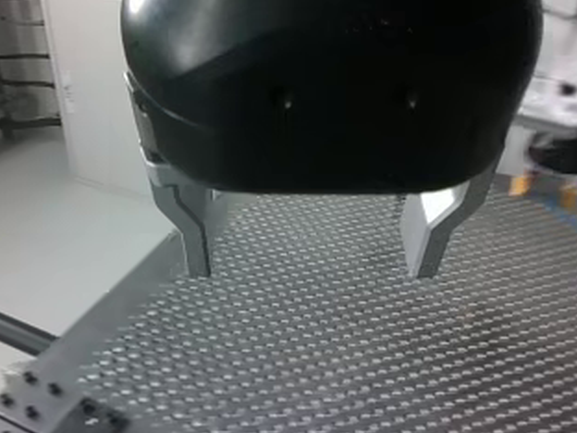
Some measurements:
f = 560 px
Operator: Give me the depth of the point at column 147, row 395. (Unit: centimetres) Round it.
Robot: 53 centimetres from the camera.
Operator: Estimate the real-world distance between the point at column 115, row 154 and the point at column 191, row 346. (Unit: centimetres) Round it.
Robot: Just about 151 centimetres.
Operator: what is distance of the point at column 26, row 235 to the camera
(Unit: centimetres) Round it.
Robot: It's 189 centimetres away.
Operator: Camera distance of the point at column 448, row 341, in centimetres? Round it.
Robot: The depth is 63 centimetres.
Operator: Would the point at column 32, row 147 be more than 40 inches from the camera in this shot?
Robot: yes
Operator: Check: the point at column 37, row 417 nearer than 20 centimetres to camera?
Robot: no
